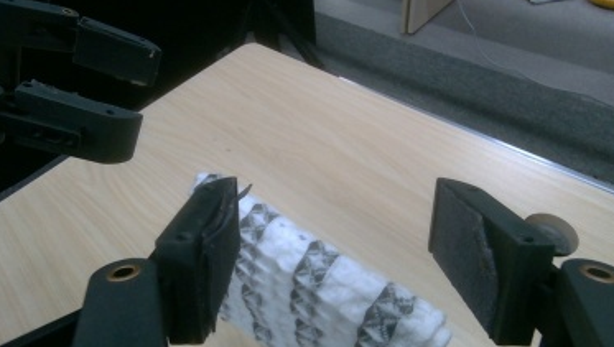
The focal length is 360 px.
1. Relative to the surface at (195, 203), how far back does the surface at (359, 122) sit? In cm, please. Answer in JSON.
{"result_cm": 40.0}
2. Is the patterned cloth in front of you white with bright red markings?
No, the cloth is white, but its markings are dark grey or black rather than red.
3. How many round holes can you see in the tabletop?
I can see one round hole in the tabletop.
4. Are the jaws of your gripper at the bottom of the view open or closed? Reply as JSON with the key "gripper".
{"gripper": "open"}
